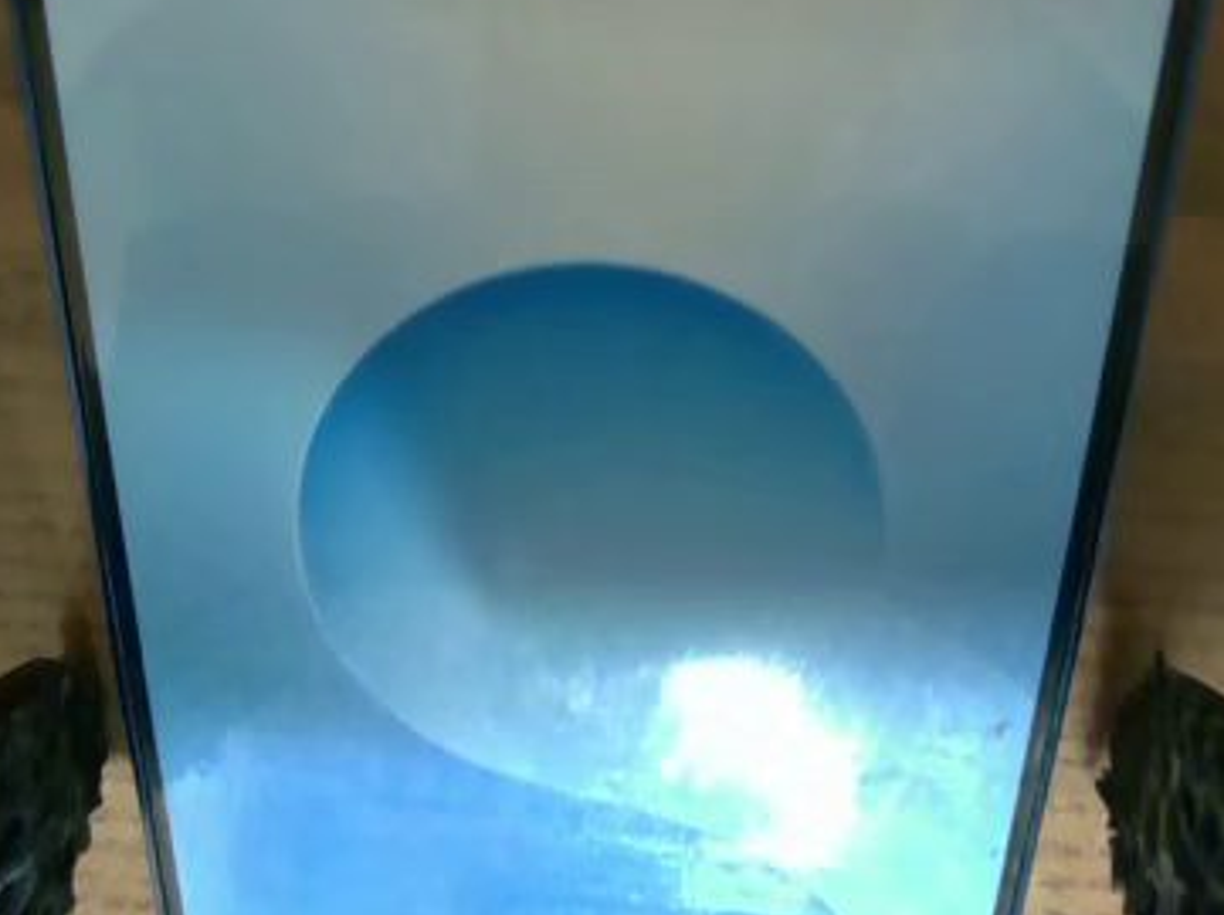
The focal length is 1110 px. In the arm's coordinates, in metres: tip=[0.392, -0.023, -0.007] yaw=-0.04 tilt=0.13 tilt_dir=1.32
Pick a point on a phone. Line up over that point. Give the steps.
Phone: at (612, 137)
Spot straight below the gripper: (603, 729)
Gap right in the image ≈ 0.000 m
Gap up in the image ≈ 0.051 m
Image right, in the arm's axes = (cos(yaw), sin(yaw)) = (cos(-0.04), sin(-0.04)) = (0.999, -0.040)
Image up, in the arm's axes = (-sin(yaw), cos(yaw)) = (0.040, 0.999)
Move = gap right × image right + gap up × image up = 0.000 × (0.999, -0.040) + 0.051 × (0.040, 0.999) = (0.002, 0.051) m
New position = tip + move = (0.392, -0.023) + (0.002, 0.051) = (0.394, 0.028) m
Distance to move = √(0.002² + 0.051²) = 0.051 m
Lined up before the move (within 0.02 m)? 0.051 ≥ 0.02, so no
